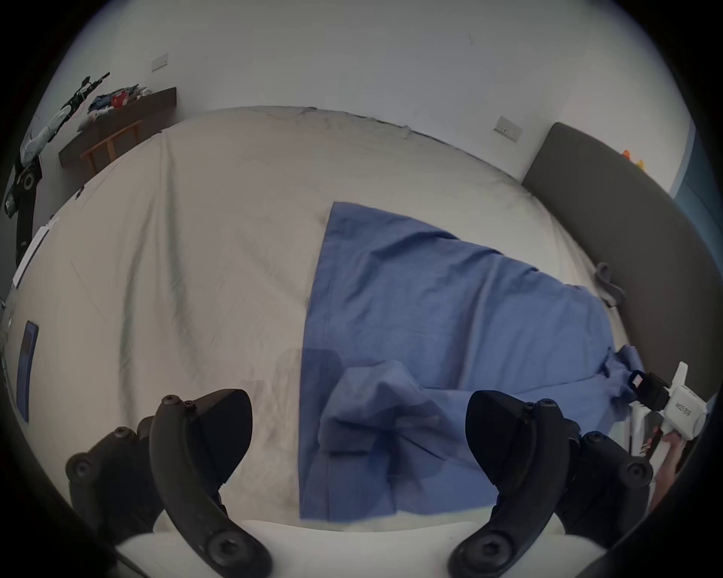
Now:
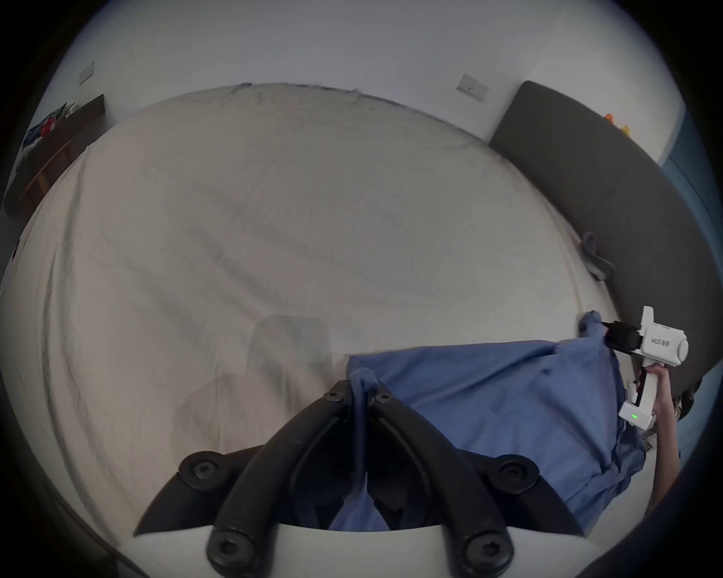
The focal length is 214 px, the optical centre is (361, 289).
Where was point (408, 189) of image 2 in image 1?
[446, 208]
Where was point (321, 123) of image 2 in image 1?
[382, 153]
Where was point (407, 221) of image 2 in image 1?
[444, 226]
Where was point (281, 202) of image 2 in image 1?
[363, 201]
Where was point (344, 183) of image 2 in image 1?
[403, 198]
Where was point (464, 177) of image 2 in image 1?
[491, 206]
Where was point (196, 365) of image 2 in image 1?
[307, 272]
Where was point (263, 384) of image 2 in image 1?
[352, 288]
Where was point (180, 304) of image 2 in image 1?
[297, 240]
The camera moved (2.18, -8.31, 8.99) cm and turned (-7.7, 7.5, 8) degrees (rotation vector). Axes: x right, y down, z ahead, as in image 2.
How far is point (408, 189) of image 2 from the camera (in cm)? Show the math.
Match in image 1: (446, 208)
Lens distortion: too large to triangulate
Estimated depth ≈ 26.6 cm
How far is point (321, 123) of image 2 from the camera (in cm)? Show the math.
Match in image 1: (382, 153)
Lens distortion: too large to triangulate
Estimated depth ≈ 34.7 cm
